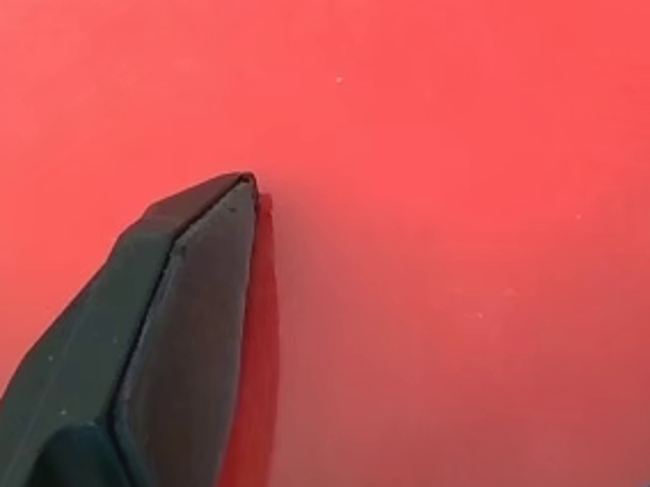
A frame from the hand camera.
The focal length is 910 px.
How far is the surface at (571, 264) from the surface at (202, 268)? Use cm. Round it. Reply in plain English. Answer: Roughly 5 centimetres in a straight line.
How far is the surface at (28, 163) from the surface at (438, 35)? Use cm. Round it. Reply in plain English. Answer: Roughly 7 centimetres in a straight line.
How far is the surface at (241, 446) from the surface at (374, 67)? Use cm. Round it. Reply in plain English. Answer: Roughly 6 centimetres in a straight line.
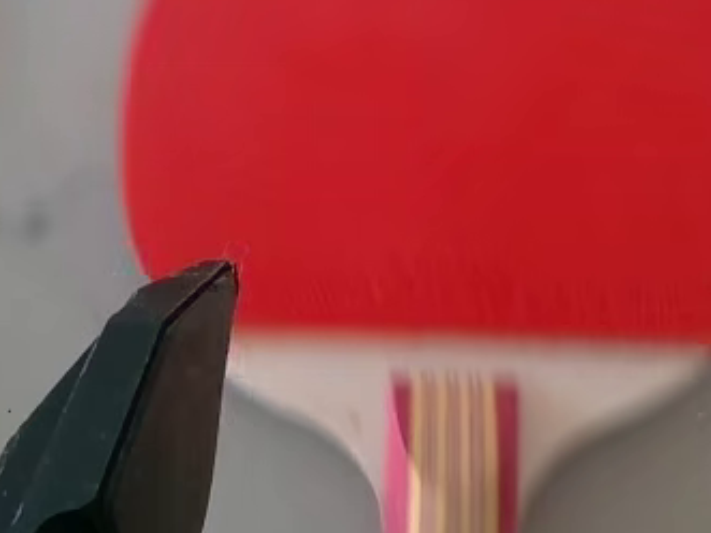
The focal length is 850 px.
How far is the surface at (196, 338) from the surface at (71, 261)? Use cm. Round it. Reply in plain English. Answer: Roughly 10 centimetres in a straight line.
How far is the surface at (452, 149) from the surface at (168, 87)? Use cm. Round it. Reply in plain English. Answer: Roughly 6 centimetres in a straight line.
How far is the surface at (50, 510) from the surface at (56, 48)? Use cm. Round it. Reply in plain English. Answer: Roughly 17 centimetres in a straight line.
